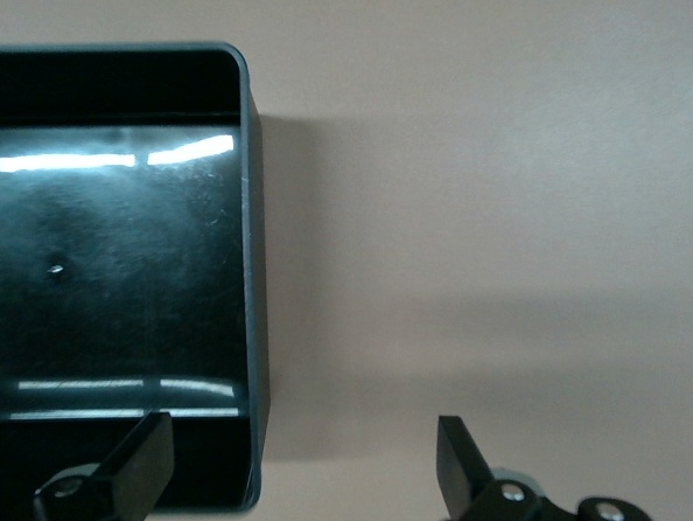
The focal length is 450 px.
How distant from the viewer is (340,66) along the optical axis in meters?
0.316

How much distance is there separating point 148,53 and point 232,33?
0.114m

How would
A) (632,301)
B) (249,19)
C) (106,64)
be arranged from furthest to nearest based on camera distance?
(632,301), (249,19), (106,64)

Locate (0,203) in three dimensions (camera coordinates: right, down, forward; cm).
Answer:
(-24.9, -4.1, 31.7)

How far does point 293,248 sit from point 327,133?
0.278 ft

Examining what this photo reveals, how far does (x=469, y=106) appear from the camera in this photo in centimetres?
32.1

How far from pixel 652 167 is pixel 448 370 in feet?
0.685

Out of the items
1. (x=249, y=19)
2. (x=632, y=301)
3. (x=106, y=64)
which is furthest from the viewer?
(x=632, y=301)

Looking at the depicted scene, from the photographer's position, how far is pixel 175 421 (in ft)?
1.086

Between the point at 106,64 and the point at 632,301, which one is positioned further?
the point at 632,301

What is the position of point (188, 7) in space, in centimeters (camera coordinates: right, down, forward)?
(-11.0, -17.6, 31.1)

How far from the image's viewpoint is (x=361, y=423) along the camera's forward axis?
0.337 meters

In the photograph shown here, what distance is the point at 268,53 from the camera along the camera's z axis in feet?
1.032

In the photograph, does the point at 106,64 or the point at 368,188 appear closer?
the point at 106,64

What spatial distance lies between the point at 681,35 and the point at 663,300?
18.9cm

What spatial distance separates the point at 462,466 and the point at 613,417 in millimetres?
290

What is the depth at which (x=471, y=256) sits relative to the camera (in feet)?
1.081

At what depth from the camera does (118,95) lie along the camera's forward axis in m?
0.276

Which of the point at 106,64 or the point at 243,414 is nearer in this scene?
the point at 106,64

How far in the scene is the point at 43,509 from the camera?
98 mm

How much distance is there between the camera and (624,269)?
1.093 ft

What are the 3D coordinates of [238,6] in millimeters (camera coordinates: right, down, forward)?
(-75, -177, 311)

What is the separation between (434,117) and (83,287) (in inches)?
11.09
